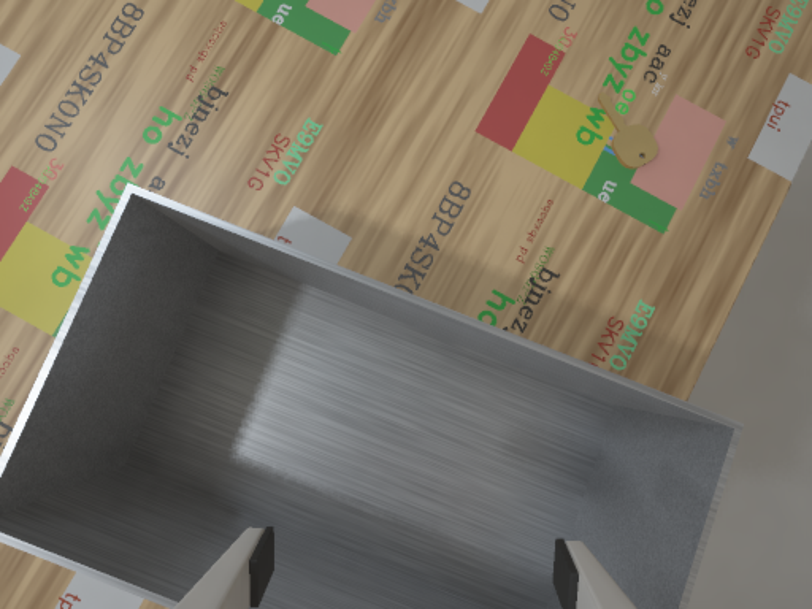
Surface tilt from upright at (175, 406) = 90 deg
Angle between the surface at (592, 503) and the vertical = 0 deg
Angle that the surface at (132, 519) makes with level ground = 90 deg
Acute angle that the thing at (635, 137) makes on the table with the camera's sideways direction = 60 deg
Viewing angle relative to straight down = 6 deg
